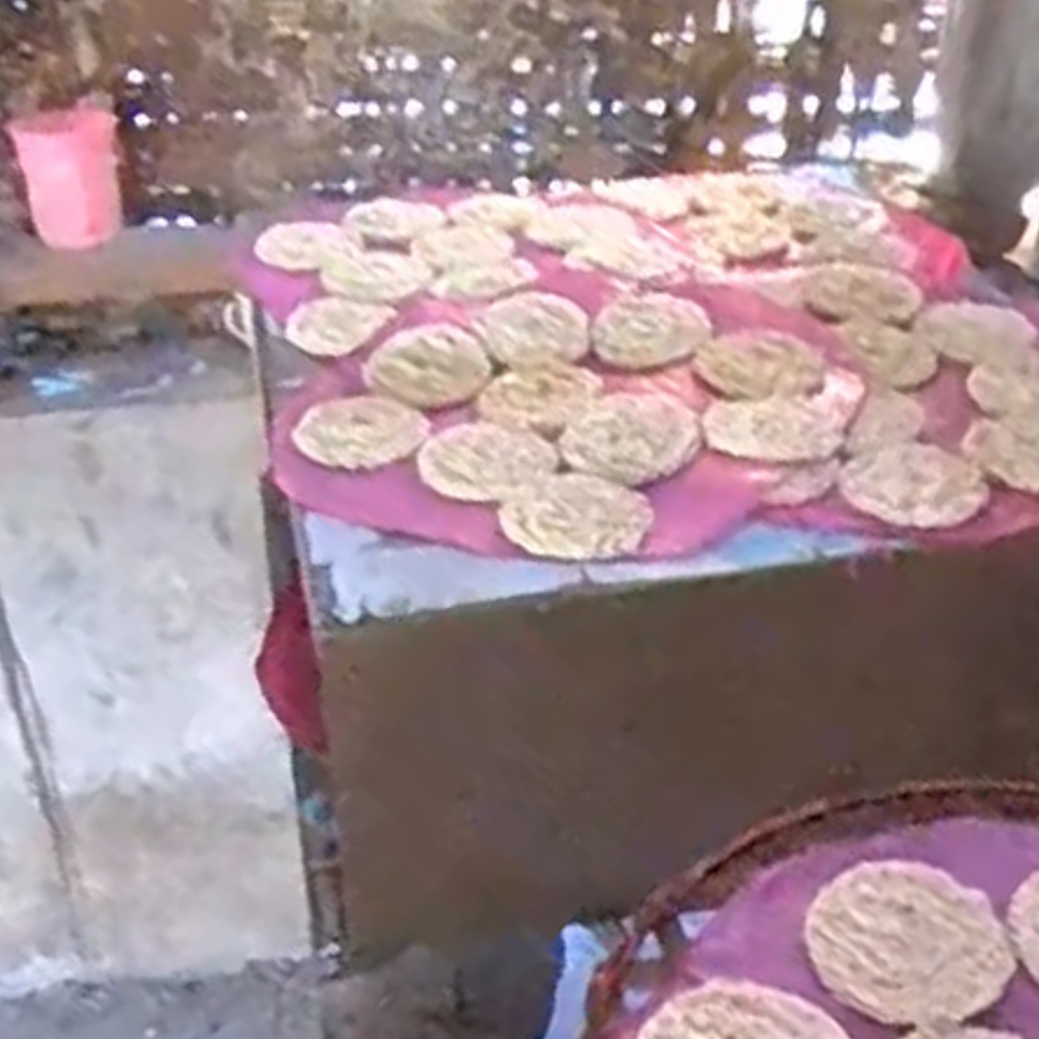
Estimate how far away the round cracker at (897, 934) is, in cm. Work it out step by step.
Opposite edges: (803, 940), (1010, 942)
Physical size ~ 8.5 cm
Size in pixels = sqrt((1010 - 803)**2 + (942 - 940)**2) = 207 px
Focal length ~ 1520 px
Distance from the camera = focal length * physical size / size in pixels = 1520 * 8.5 / 207 = 62.4 cm
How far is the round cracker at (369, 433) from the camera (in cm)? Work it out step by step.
Opposite edges: (290, 437), (430, 429)
Physical size ~ 8.6 cm
Size in pixels = sqrt((430 - 290)**2 + (437 - 429)**2) = 140 px
Distance from the camera = focal length * physical size / size in pixels = 1520 * 8.6 / 140 = 93.4 cm
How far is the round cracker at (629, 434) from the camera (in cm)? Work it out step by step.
Opposite edges: (557, 439), (702, 439)
Physical size ~ 8.6 cm
Size in pixels = 702 - 557 = 145 px
Distance from the camera = focal length * physical size / size in pixels = 1520 * 8.6 / 145 = 90.2 cm
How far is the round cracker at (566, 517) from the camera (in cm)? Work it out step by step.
Opposite edges: (498, 506), (651, 529)
Physical size ~ 8.5 cm
Size in pixels = sqrt((651 - 498)**2 + (529 - 506)**2) = 155 px
Distance from the camera = focal length * physical size / size in pixels = 1520 * 8.5 / 155 = 83.4 cm
